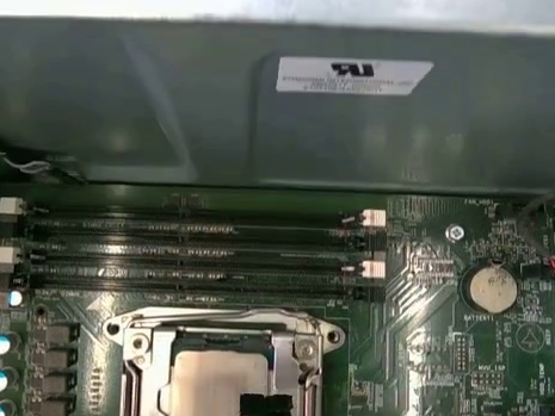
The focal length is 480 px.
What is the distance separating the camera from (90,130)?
145 mm

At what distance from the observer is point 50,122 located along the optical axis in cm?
13.7

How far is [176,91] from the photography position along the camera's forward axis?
0.11 metres

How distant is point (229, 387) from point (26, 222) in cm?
10.8

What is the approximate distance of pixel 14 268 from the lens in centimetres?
17.9

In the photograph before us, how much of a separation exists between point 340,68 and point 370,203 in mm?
119

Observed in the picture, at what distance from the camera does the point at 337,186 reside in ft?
0.68

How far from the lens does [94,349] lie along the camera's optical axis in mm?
192

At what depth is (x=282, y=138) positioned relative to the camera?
0.479 feet

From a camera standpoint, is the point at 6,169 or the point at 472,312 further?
the point at 472,312

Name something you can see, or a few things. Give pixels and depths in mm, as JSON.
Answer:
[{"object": "coin battery", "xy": [491, 289], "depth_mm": 205}, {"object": "cpu cover", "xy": [135, 354], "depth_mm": 189}]

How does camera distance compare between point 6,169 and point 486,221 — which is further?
point 486,221

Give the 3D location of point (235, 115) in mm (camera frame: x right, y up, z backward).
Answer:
(-11, 24, -126)

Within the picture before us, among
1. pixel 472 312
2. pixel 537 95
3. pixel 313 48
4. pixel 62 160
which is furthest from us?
pixel 472 312

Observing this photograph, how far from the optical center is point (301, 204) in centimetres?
20.7

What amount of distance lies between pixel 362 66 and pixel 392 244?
0.12 metres

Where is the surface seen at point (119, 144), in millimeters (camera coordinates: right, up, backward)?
(-54, 22, -160)

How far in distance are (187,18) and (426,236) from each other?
173 mm
